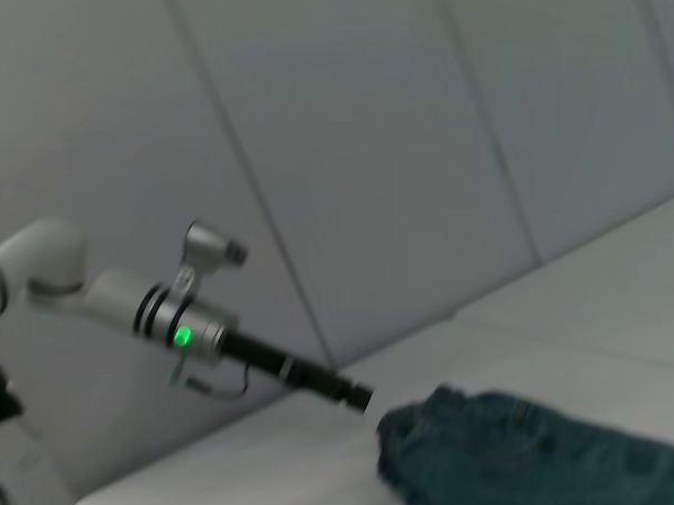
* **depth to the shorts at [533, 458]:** 551 millimeters
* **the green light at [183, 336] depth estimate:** 606 millimeters
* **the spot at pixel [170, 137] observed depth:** 850 millimeters
